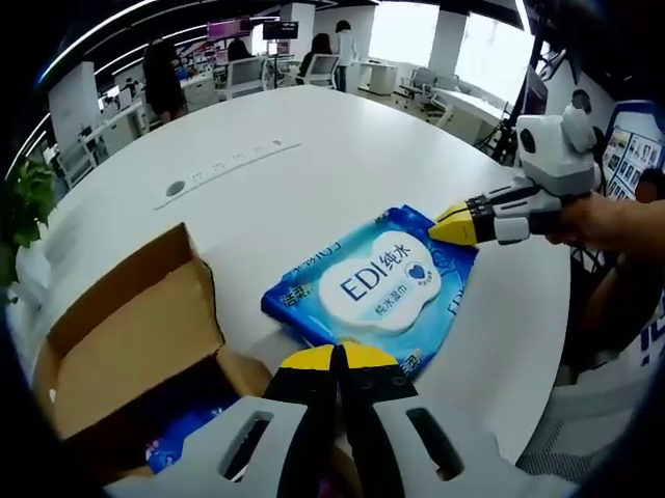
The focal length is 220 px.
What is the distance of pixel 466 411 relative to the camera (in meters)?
0.13

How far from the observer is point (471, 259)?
0.20 metres

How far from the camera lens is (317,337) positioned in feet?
0.45

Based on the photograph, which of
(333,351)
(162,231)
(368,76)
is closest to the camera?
(333,351)

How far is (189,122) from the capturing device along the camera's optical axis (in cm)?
51.0

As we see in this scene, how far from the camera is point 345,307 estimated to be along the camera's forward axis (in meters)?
0.15

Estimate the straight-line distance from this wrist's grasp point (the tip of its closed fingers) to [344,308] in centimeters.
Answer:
2.7

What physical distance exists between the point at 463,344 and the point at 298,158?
0.36 meters

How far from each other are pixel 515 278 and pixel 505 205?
0.14 meters

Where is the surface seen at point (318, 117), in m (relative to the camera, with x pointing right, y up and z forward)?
(-0.056, 0.335, 0.496)

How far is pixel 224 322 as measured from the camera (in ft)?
0.58

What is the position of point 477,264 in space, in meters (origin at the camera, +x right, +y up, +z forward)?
(0.175, -0.021, 0.241)

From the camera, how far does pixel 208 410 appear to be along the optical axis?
0.09 meters

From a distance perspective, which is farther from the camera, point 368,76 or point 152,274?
point 368,76

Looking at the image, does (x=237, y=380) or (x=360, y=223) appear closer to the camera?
(x=237, y=380)

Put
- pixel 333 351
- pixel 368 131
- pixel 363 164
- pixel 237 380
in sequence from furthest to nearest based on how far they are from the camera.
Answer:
pixel 368 131 → pixel 363 164 → pixel 333 351 → pixel 237 380

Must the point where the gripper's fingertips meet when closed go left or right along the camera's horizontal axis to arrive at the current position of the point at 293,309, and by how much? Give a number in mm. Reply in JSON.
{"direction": "left", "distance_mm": 30}

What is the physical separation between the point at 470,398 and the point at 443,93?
90.03 inches

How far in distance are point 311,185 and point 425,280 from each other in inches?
8.26

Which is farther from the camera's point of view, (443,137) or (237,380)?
(443,137)

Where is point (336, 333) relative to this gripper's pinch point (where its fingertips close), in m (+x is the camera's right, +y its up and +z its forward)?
(0.000, -0.007, 0.016)

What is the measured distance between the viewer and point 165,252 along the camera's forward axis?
0.564 feet

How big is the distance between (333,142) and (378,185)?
0.513 ft

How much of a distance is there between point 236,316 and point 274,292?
67mm

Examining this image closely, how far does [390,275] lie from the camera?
0.17 meters

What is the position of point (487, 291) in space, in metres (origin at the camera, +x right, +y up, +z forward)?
(0.176, -0.052, 0.217)

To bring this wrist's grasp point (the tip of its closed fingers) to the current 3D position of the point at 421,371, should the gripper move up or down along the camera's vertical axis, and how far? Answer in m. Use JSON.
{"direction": "down", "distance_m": 0.059}
